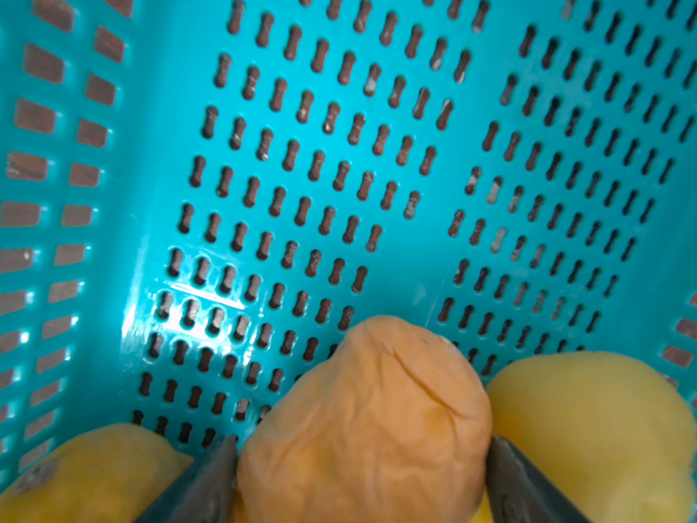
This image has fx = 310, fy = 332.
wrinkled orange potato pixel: [366, 405]
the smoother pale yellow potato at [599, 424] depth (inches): 3
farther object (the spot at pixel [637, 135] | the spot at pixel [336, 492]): spot at pixel [637, 135]
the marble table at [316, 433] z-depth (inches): Marble table not visible
